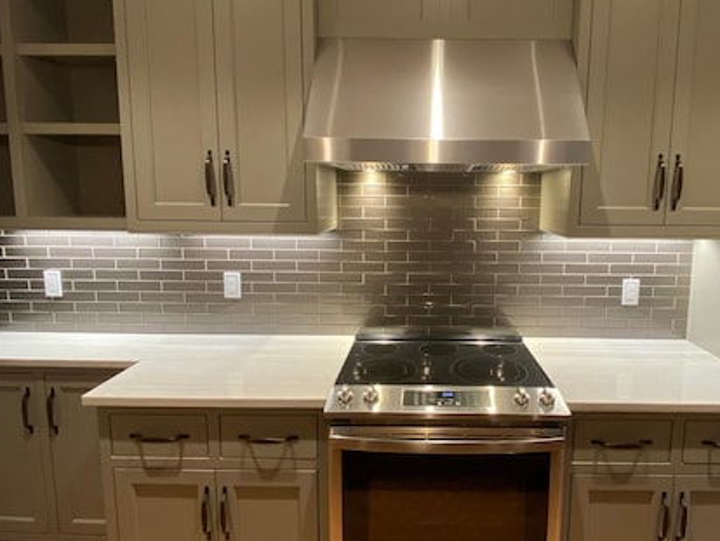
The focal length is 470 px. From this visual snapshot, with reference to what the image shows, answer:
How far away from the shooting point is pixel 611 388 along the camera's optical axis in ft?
5.48

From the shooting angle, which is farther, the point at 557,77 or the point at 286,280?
the point at 286,280

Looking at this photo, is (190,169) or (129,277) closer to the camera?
(190,169)

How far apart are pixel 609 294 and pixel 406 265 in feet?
3.29

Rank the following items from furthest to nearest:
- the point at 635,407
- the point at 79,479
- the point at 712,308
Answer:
the point at 79,479
the point at 712,308
the point at 635,407

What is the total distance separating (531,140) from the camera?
1.53 m

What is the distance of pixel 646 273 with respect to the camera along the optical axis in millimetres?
2125

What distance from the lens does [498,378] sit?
1.78 m

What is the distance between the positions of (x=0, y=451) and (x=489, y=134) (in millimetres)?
2476

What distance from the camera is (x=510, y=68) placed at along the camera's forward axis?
67.1 inches

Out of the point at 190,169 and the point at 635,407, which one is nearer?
the point at 635,407

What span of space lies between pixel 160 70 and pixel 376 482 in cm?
176

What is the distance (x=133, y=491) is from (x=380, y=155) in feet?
4.95

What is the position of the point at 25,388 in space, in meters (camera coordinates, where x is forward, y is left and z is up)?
(2.25, 1.40, -0.49)

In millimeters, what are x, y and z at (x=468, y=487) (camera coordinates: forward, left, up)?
(1665, -394, -757)

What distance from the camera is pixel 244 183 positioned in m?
1.97

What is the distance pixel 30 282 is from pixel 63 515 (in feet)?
3.58

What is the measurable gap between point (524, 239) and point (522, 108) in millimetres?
735

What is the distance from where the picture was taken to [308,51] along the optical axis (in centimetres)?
183

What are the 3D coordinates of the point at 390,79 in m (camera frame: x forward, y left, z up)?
(1.74, -0.12, 0.73)

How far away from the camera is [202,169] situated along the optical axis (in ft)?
6.51

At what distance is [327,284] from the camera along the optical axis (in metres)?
2.34

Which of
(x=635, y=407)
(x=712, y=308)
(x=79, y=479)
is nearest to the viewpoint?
(x=635, y=407)
